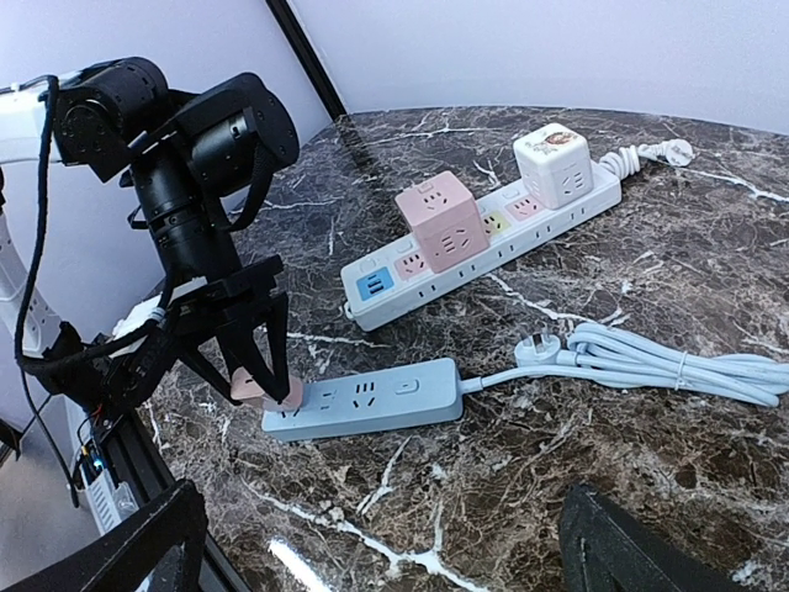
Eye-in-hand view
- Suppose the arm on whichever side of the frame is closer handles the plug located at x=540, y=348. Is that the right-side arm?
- yes
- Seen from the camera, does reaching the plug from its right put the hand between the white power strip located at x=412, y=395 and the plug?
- no
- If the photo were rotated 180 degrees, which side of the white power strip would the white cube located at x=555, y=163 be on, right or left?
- left
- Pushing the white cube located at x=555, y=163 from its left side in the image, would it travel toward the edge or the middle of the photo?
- the edge
